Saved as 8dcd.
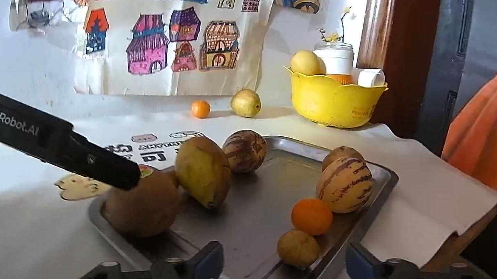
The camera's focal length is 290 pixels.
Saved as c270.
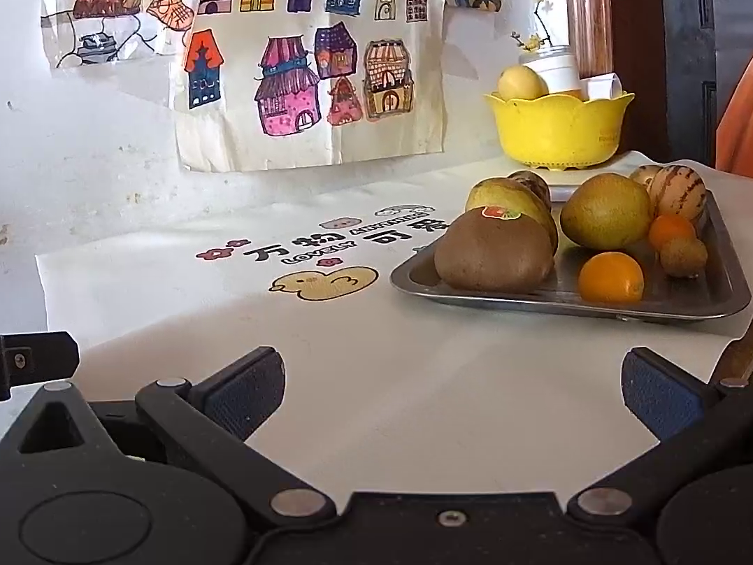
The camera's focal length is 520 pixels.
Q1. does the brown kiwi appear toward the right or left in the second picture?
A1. Right

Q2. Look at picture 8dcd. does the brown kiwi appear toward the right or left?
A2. Left

